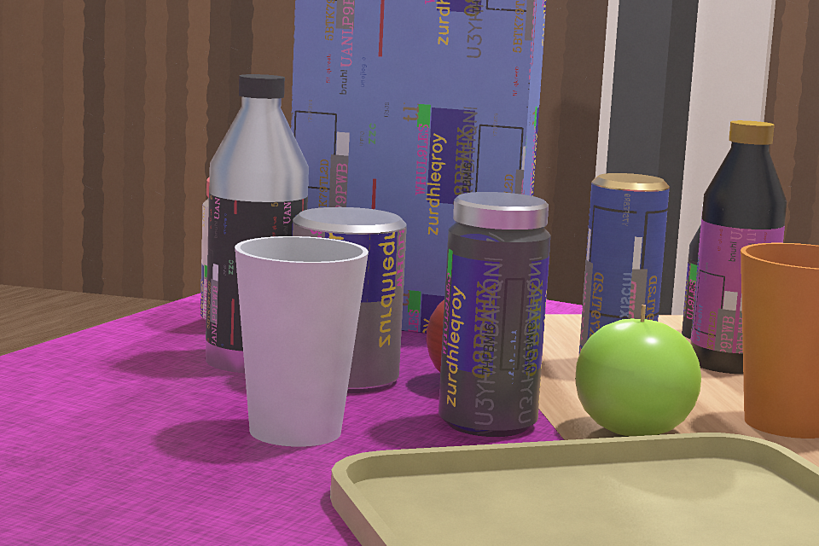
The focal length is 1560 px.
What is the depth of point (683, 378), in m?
0.912
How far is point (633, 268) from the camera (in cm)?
105.7
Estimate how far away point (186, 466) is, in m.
0.851
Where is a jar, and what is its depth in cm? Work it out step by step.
Pixel: (494, 313)
Edge pixels: (488, 436), (501, 192)
Span in the image = √((501 − 488)² + (436 − 192)²) = 244 px
True span ≈ 14.5 cm
Distance = focal length × true span / span in the image = 1560 × 14.5 / 244 = 92.7 cm
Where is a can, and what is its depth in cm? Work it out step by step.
Pixel: (624, 250)
Edge pixels: (585, 263), (662, 268)
Span in the image = √((662 − 585)² + (268 − 263)²) = 77 px
True span ≈ 5.2 cm
Distance = focal length × true span / span in the image = 1560 × 5.2 / 77 = 105.4 cm
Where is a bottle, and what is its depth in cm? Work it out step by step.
Pixel: (248, 204)
Edge pixels: (208, 222), (291, 224)
Span in the image = √((291 − 208)² + (224 − 222)²) = 83 px
True span ≈ 5.6 cm
Distance = focal length × true span / span in the image = 1560 × 5.6 / 83 = 105.3 cm
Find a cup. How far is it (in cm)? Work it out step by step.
Pixel: (299, 333)
Edge pixels: (301, 236), (301, 445)
Span in the image = 445 − 236 = 209 px
True span ≈ 12.7 cm
Distance = focal length × true span / span in the image = 1560 × 12.7 / 209 = 94.8 cm
